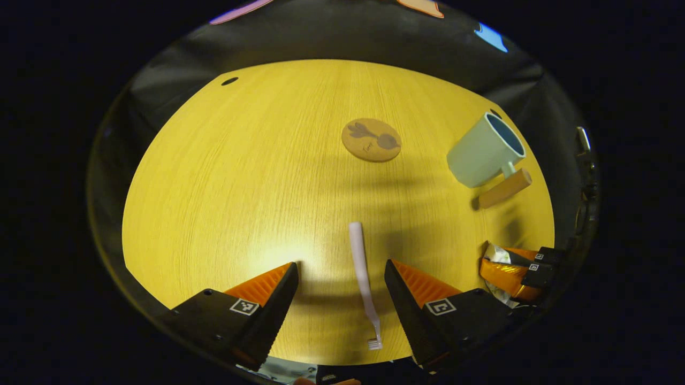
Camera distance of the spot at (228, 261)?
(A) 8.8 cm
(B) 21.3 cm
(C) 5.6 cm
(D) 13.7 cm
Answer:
(D) 13.7 cm
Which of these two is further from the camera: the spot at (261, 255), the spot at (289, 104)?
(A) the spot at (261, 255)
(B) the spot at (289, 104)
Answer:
(B) the spot at (289, 104)
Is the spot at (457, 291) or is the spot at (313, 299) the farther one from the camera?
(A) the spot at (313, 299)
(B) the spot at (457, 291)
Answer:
(A) the spot at (313, 299)
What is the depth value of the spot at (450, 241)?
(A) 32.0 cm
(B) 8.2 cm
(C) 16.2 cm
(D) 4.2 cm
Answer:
(C) 16.2 cm
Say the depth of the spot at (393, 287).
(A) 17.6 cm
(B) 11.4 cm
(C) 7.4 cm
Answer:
(B) 11.4 cm
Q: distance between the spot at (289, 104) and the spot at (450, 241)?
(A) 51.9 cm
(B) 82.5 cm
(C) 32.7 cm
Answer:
(C) 32.7 cm
